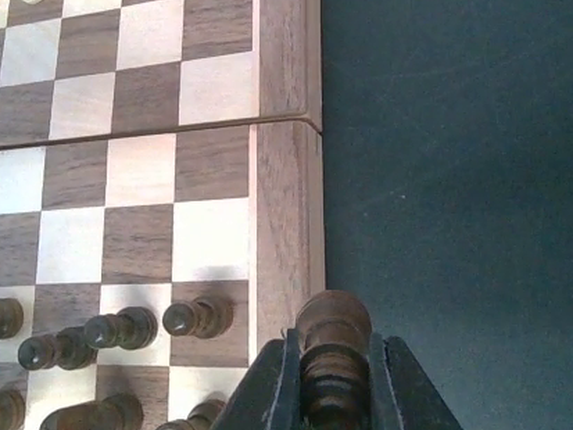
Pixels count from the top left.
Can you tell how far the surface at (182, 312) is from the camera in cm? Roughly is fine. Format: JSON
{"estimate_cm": 17}
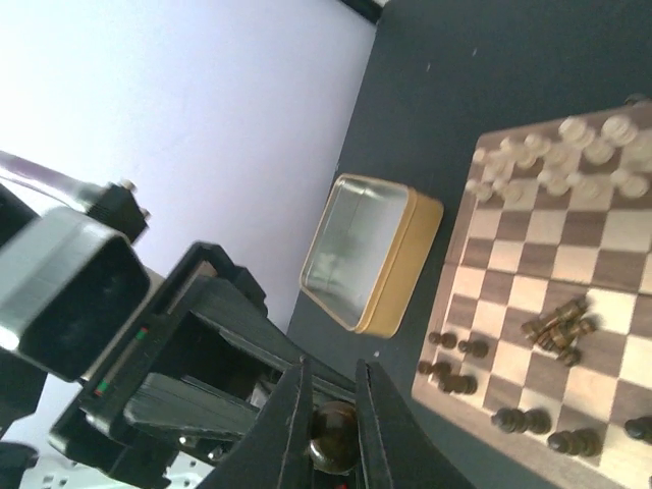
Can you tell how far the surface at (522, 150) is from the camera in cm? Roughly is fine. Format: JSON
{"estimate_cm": 35}
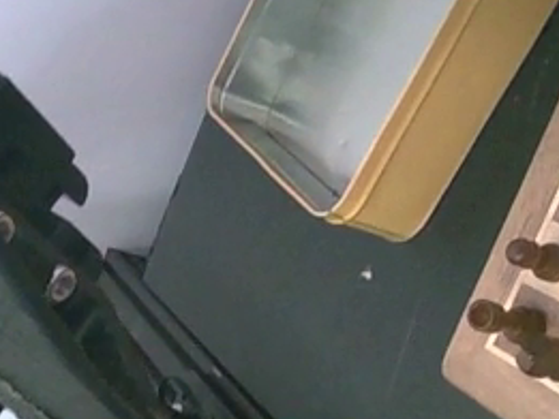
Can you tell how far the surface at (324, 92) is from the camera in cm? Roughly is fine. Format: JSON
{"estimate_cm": 57}
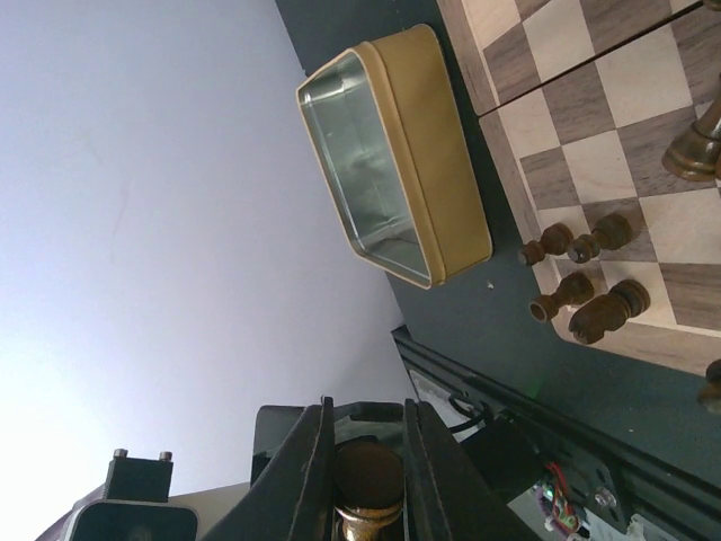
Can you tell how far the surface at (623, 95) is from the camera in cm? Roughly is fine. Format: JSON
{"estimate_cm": 17}
